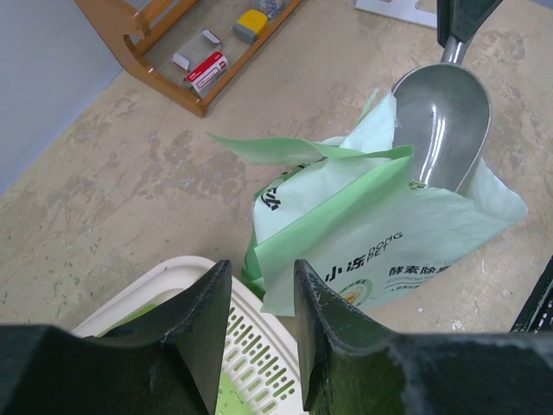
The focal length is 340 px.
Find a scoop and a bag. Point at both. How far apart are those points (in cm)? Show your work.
Scoop: pixel (444, 108), depth ≈ 25.3 cm
Bag: pixel (348, 211), depth ≈ 17.5 cm
Difference across the image ≈ 11.8 cm
Depth difference = 25.3 - 17.5 = 7.8 cm
Straight-line distance = √(difference across the image² + depth difference²) = √(11.8² + 7.8²) = 14.1 cm
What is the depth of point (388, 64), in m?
0.53
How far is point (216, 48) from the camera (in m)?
0.56
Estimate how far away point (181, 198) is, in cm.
49.8
